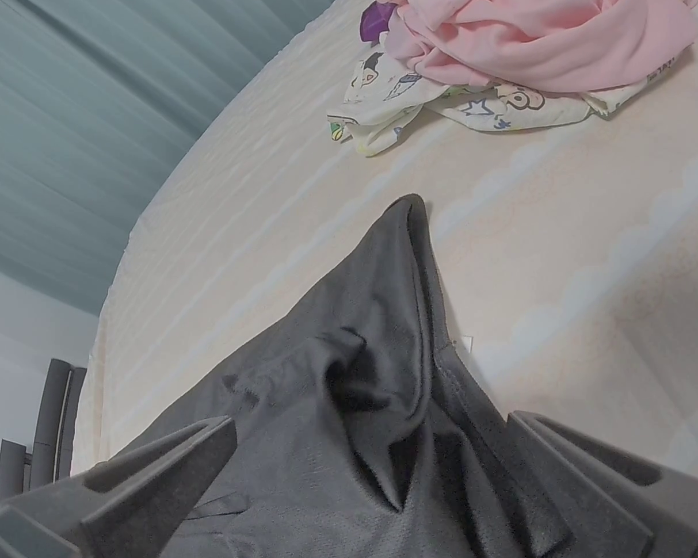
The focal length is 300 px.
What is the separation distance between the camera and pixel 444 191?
0.178 meters

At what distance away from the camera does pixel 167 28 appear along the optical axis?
35.85 inches

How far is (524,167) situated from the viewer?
14.8 centimetres

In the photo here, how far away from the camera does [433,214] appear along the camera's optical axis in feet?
0.581

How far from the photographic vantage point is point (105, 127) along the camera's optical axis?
43.92 inches

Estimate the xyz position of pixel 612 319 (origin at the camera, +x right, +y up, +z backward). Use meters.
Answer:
(0.108, -0.017, -0.096)

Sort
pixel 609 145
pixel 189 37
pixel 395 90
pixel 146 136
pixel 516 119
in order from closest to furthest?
pixel 609 145
pixel 516 119
pixel 395 90
pixel 189 37
pixel 146 136

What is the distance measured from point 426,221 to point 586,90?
0.401ft

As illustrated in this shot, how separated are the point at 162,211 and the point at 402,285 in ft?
3.050

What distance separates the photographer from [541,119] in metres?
0.141

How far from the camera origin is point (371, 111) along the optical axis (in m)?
0.202

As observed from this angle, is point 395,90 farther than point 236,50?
No

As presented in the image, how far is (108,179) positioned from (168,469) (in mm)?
1858

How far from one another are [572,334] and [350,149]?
238 mm

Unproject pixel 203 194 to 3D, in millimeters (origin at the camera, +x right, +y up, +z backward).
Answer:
(-287, 165, -545)

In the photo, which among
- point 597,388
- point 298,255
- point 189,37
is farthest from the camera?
point 189,37

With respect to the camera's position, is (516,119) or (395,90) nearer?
(516,119)

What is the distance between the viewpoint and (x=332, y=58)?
44.3 cm

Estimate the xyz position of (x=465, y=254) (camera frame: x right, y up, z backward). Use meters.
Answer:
(0.062, 0.013, -0.153)

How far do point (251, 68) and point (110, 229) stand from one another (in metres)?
1.253

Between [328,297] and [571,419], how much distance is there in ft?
0.461

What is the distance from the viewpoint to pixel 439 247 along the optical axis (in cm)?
16.4

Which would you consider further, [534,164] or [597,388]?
[534,164]
